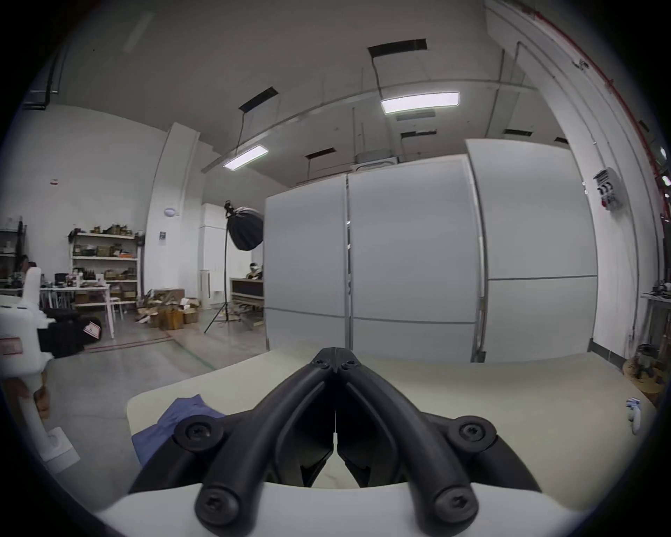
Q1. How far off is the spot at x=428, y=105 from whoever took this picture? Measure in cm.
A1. 214.6 cm

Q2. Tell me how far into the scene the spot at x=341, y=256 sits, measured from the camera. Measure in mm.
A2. 1623 mm

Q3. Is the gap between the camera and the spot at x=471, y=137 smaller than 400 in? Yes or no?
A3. yes

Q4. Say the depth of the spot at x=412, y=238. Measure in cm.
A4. 137.5 cm

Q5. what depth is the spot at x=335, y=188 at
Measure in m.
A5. 1.667 m

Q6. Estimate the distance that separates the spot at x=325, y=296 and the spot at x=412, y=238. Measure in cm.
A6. 85.0 cm

